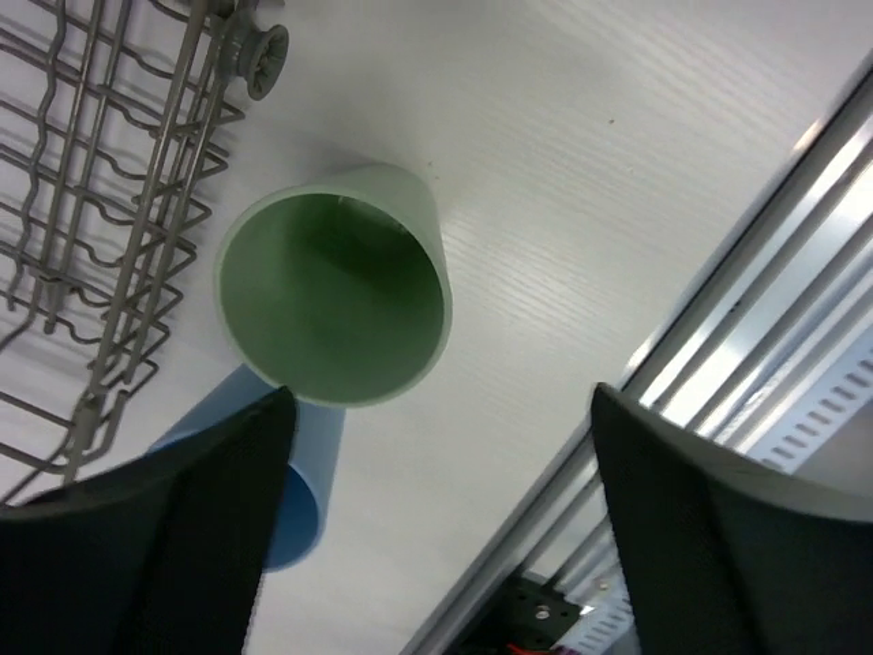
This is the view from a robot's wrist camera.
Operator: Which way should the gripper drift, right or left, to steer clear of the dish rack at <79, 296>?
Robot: right
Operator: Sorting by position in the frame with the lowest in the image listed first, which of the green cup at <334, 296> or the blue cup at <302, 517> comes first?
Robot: the blue cup
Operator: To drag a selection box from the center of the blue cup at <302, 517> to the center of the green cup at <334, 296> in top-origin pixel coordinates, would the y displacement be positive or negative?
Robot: negative
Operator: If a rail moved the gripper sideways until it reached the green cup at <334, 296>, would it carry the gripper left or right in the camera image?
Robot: left
